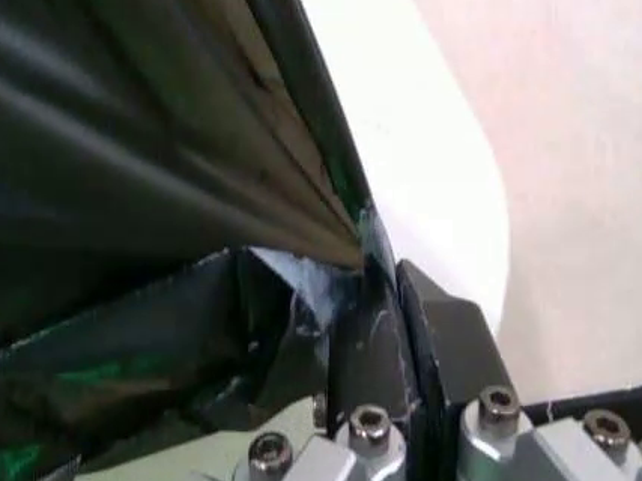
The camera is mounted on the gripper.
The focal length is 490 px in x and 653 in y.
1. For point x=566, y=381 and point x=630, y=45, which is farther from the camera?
Of point x=566, y=381 and point x=630, y=45, the more remote from the camera is point x=566, y=381.
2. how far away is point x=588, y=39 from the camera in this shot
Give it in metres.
The depth at point x=588, y=39 is 0.365 metres.
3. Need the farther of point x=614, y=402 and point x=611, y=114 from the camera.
Of point x=614, y=402 and point x=611, y=114, the one farther from the camera is point x=614, y=402.
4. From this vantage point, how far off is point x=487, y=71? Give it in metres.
From where the picture was taken, point x=487, y=71 is about 0.388 metres away.
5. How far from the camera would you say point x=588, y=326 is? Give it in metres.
Measured from the camera, point x=588, y=326 is 0.452 metres away.
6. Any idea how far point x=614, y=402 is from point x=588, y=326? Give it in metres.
Going straight from point x=614, y=402 to point x=588, y=326 covers 0.069 metres.
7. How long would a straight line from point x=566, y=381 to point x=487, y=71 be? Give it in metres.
The vector from point x=566, y=381 to point x=487, y=71 has a length of 0.254 metres.
